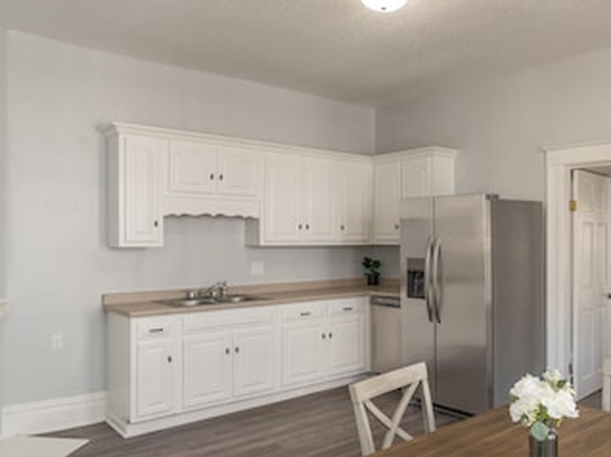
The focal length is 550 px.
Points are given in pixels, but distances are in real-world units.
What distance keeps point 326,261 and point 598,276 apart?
276 centimetres

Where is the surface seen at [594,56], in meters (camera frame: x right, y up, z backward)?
(2.33, 1.39, -4.09)

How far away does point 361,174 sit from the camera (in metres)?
5.86

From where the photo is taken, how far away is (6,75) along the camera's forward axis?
14.9 ft

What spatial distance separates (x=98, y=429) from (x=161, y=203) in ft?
5.91

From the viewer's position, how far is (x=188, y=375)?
4510 millimetres

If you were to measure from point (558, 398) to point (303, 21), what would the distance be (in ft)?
10.5

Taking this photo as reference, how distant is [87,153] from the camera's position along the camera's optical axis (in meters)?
4.80

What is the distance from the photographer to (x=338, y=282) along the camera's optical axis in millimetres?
6045

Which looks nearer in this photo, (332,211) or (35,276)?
(35,276)

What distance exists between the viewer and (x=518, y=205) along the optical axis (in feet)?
14.3

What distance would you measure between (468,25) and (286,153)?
2.18 metres

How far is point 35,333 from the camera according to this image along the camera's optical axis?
461 centimetres

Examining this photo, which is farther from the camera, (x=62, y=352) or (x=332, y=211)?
(x=332, y=211)

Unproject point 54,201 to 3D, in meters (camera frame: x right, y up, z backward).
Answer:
(-1.86, 0.21, -4.69)

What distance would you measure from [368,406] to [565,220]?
3075 millimetres

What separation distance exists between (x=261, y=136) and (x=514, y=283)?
9.31 feet

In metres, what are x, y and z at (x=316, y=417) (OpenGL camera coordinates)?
(0.13, -1.54, -4.53)

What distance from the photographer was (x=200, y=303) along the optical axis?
4.85m

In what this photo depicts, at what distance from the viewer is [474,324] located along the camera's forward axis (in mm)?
4261

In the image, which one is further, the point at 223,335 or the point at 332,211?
the point at 332,211
